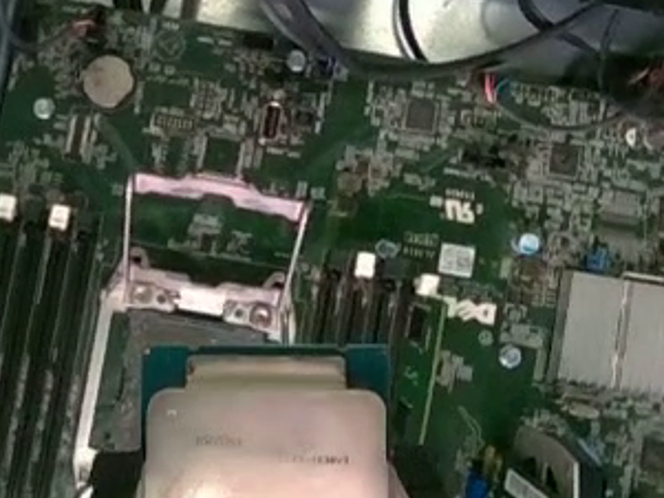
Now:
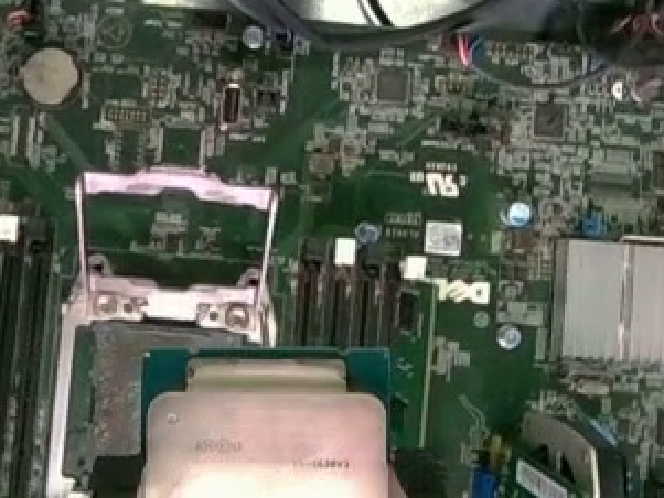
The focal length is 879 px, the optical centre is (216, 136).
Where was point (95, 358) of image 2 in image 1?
[128, 342]
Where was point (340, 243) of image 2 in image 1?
[361, 256]
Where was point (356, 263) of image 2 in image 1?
[374, 276]
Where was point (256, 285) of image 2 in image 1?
[281, 288]
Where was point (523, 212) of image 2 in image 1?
[533, 243]
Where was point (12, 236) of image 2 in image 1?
[62, 225]
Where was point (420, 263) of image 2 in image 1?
[433, 281]
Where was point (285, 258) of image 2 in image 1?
[309, 266]
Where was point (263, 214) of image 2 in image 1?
[293, 224]
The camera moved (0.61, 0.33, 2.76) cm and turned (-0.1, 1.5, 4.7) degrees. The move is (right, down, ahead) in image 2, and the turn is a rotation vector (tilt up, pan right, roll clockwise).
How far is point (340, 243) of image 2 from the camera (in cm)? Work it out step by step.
Match in image 1: (361, 256)
Lens distortion: small
Without the rotation = (361, 256) rotated by (0.1, -1.5, -4.7) degrees = (347, 243)
Shift in x = 347 - 340 = 7 px, too small to triangulate
Estimated depth: about 29.5 cm
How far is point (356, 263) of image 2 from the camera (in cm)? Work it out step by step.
Match in image 1: (374, 276)
Lens distortion: small
Without the rotation = (374, 276) rotated by (0.1, -1.5, -4.7) degrees = (361, 261)
Shift in x = 361 - 356 = 5 px, too small to triangulate
Estimated depth: about 30.4 cm
